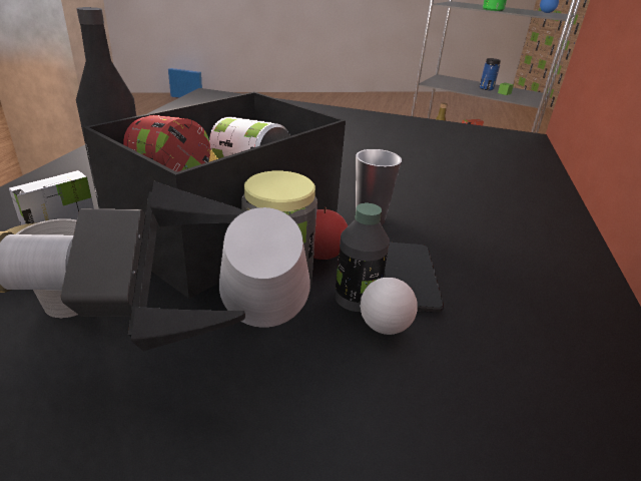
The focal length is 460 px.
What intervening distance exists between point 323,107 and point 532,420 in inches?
42.00

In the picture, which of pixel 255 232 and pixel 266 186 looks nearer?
pixel 255 232

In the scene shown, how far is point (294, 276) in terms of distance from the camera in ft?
1.28

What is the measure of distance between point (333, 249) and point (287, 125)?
0.821 ft

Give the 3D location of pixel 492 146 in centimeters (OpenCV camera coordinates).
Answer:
(42.7, -23.3, 115.0)

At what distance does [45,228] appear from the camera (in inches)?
21.35

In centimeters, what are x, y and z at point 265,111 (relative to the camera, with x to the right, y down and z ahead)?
(-9.4, -22.1, 79.3)

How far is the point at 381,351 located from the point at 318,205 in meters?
0.28

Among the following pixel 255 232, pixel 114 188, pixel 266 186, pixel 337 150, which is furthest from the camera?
pixel 337 150

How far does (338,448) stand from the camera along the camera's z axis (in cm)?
42.2

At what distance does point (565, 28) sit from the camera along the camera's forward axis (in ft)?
5.42

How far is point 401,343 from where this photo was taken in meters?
0.54

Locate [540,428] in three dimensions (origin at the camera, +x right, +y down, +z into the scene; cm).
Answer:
(21.6, 18.4, 45.4)

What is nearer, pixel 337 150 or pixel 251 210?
pixel 251 210

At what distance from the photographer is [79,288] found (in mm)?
372

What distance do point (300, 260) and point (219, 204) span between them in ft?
0.35

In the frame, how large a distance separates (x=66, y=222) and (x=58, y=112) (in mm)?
1468

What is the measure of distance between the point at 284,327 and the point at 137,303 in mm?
206

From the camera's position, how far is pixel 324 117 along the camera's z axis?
715 mm

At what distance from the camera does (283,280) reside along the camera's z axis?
37.9 centimetres

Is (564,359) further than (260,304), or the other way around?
(564,359)

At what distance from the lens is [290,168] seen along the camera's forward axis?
2.102 feet

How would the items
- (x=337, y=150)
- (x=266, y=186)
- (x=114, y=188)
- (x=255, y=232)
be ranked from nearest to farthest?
(x=255, y=232)
(x=266, y=186)
(x=114, y=188)
(x=337, y=150)
